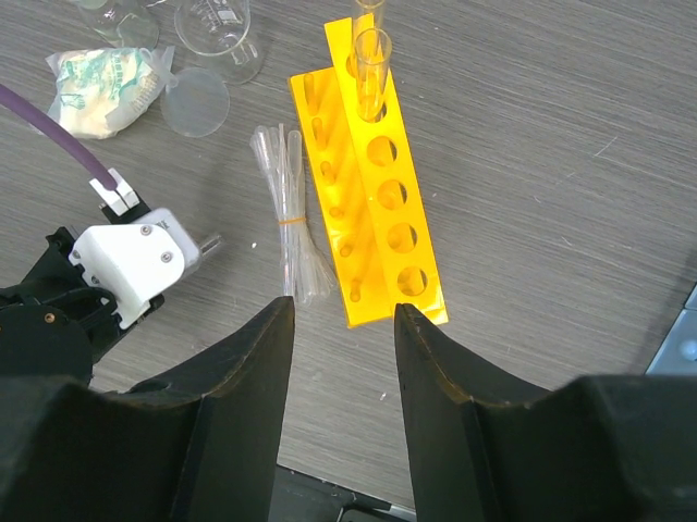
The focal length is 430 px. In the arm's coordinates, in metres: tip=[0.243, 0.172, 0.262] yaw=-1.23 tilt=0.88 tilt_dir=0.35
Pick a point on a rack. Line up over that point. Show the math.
Rack: at (376, 196)
Going straight down, the gripper lands at: (351, 282)
Gap right in the image: about 0.019 m
Gap up in the image: about 0.064 m
Image right, in the arm's axes = (cos(yaw), sin(yaw)) = (cos(-1.23), sin(-1.23)) = (0.334, -0.942)
Image up, in the arm's axes = (-sin(yaw), cos(yaw)) = (0.942, 0.334)
Move = gap right * image right + gap up * image up = 0.019 * (0.334, -0.942) + 0.064 * (0.942, 0.334) = (0.067, 0.003) m
Target = tip + move = (0.243, 0.172) + (0.067, 0.003) = (0.310, 0.175) m
Distance to move = sqrt(0.067^2 + 0.003^2) = 0.067 m
Lined up before moving (within 0.02 m)? 0.067 >= 0.02, so no
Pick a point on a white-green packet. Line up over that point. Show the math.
White-green packet: at (98, 78)
Going straight down, the gripper lands at: (351, 282)
Gap right in the image: about -0.219 m
Gap up in the image: about 0.175 m
Image right, in the arm's axes = (cos(yaw), sin(yaw)) = (cos(-1.23), sin(-1.23)) = (0.334, -0.942)
Image up, in the arm's axes = (-sin(yaw), cos(yaw)) = (0.942, 0.334)
Move = gap right * image right + gap up * image up = -0.219 * (0.334, -0.942) + 0.175 * (0.942, 0.334) = (0.092, 0.265) m
Target = tip + move = (0.243, 0.172) + (0.092, 0.265) = (0.335, 0.437) m
Distance to move = sqrt(0.092^2 + 0.265^2) = 0.281 m
Lined up before moving (within 0.02 m)? 0.281 >= 0.02, so no
